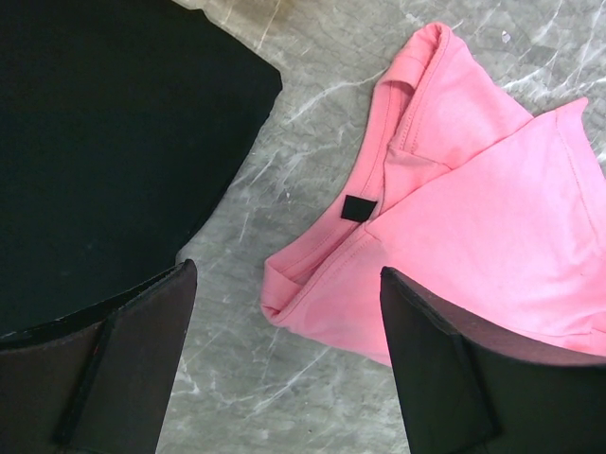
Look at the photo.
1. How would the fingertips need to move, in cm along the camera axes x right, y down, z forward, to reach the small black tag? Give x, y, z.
(4.3, -3.1, 9.3)
